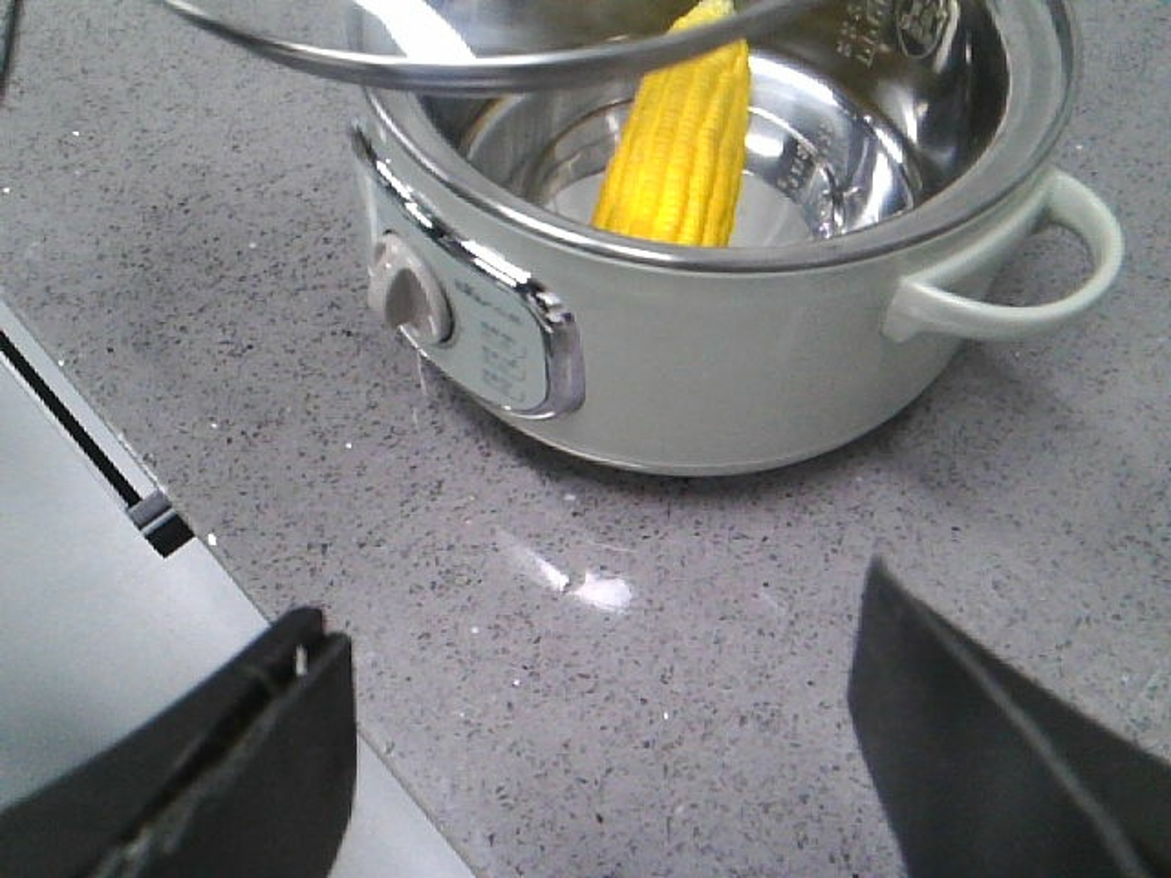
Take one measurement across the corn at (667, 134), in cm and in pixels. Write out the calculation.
Actual size ≈ 4.5 cm
Edge pixels: (624, 127), (742, 148)
Size in the image = √((742 − 624)² + (148 − 127)²) = 120 px
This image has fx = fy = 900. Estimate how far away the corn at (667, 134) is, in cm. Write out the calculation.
Depth = focal length × actual size ÷ size in the image = 900 × 4.5 ÷ 120 = 33.8 cm
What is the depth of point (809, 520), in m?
0.347
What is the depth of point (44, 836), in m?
0.067
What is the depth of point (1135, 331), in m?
0.397
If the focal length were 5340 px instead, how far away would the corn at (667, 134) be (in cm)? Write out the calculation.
Depth = focal length × actual size ÷ size in the image = 5340 × 4.5 ÷ 120 = 200.2 cm
